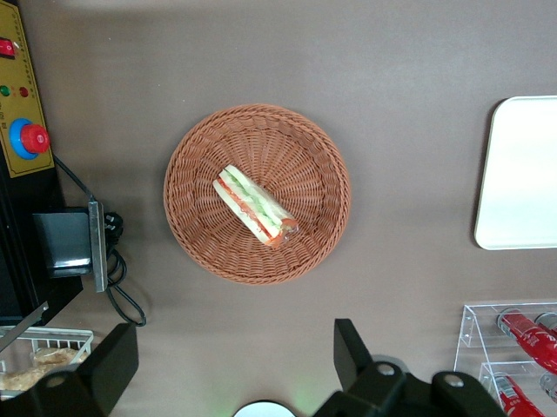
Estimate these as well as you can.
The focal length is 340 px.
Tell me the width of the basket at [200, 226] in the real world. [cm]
29.0 centimetres
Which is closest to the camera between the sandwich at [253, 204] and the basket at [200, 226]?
The sandwich
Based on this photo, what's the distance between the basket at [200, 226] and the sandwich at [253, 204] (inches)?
5.4 inches
